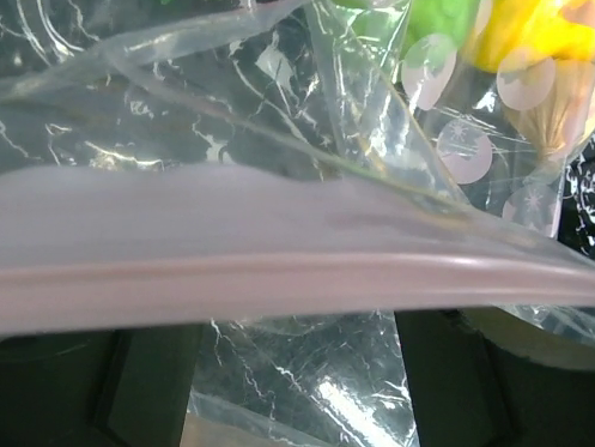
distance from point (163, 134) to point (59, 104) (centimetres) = 3.7
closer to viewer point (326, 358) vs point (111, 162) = point (111, 162)
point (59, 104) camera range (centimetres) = 16.3
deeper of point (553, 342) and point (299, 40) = point (299, 40)
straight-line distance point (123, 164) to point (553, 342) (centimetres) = 15.0
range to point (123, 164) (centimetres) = 17.5
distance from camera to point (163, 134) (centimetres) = 18.2
